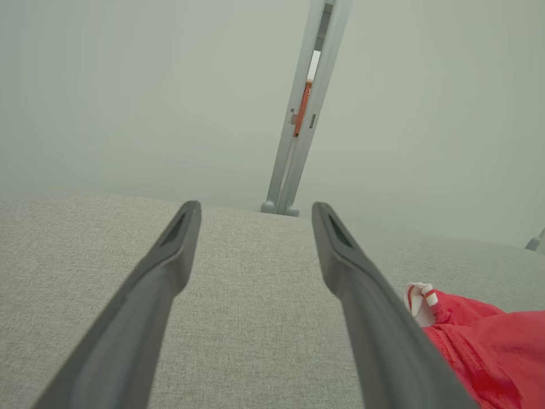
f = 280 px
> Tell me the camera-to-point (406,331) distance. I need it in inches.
2.5 inches.
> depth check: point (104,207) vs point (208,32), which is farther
Point (208,32).
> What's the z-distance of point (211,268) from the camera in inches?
12.1 inches.
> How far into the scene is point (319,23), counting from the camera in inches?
24.2 inches.
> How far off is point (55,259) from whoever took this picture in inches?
10.5 inches.
